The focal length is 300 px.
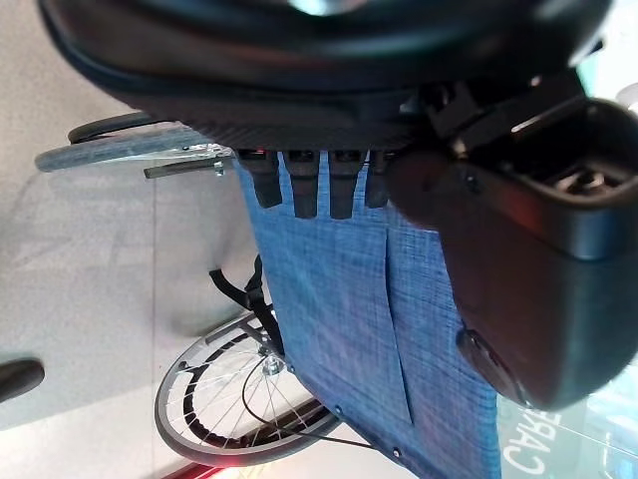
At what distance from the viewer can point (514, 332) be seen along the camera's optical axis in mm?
65

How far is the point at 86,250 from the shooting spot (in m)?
0.61

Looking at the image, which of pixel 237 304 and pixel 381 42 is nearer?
pixel 381 42

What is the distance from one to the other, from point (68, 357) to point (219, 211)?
447 mm

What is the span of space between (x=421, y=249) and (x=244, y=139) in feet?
0.71

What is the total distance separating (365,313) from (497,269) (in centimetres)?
29.5

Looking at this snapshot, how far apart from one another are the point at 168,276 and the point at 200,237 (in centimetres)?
12.3

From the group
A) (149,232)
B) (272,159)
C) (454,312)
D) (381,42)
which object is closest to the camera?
(381,42)

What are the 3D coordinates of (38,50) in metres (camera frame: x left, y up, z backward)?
(0.517, 0.349, -0.513)

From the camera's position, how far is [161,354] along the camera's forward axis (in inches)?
29.41

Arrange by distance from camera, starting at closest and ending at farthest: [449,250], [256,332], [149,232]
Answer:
[449,250] < [149,232] < [256,332]

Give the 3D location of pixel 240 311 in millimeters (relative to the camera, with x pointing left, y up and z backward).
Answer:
(274, -181, -887)

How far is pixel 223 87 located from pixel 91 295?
0.77m

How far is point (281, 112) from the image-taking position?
6.0 centimetres

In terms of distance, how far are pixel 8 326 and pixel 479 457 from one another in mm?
787

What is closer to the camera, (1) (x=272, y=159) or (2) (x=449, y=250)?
(2) (x=449, y=250)

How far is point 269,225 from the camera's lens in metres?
0.43

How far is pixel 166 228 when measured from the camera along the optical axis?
2.357 feet

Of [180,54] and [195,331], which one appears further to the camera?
[195,331]

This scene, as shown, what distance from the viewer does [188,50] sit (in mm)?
48

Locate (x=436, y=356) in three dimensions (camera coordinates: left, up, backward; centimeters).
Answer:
(-9.9, -10.3, -29.1)

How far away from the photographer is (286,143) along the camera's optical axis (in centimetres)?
7.9

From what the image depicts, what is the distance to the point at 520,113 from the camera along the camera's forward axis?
2.09 inches
